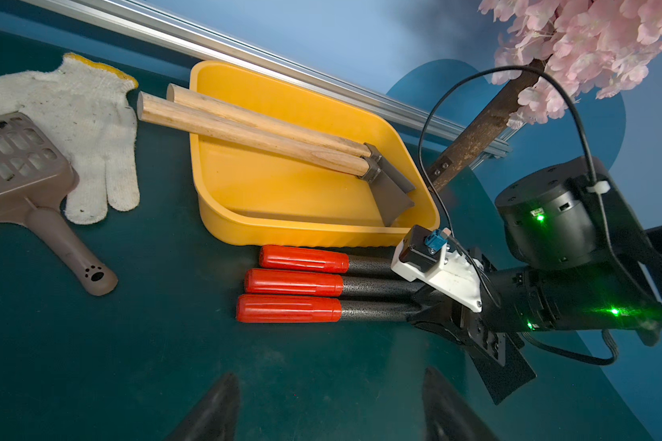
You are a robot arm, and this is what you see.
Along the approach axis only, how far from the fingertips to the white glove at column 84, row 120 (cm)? 23.6 cm more.
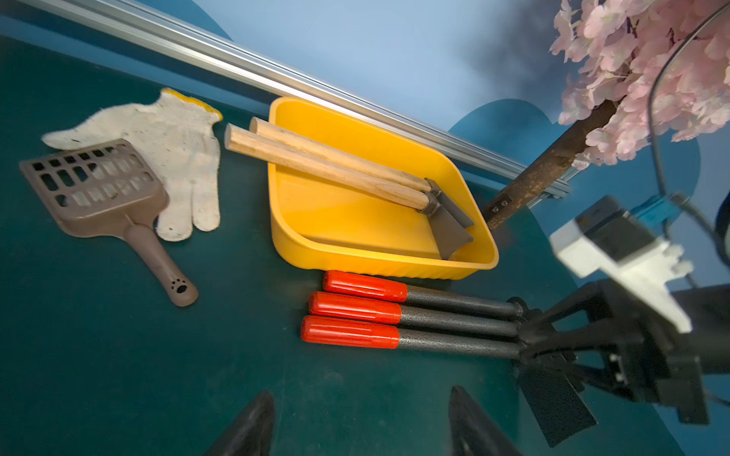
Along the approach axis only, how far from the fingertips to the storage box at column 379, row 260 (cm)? 19.7 cm more.
